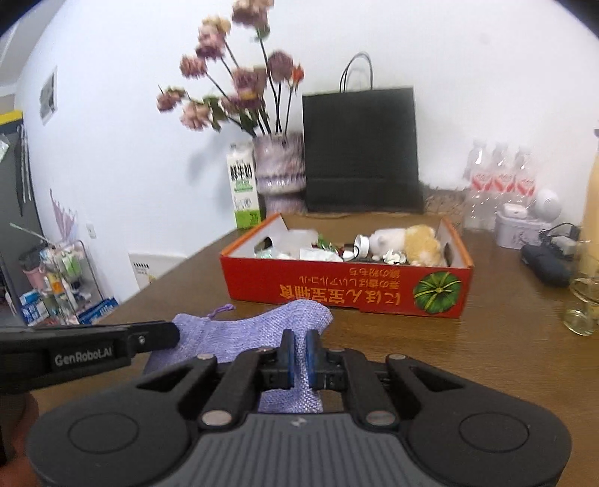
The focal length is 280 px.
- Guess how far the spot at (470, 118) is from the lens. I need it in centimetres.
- 49.3 cm
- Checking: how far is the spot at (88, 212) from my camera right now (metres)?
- 1.216 m
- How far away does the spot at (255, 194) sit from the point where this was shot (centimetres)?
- 70.1 cm
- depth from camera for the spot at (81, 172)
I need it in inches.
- 43.6 in
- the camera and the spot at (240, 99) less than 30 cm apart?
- No
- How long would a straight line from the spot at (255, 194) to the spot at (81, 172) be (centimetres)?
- 120.2 cm
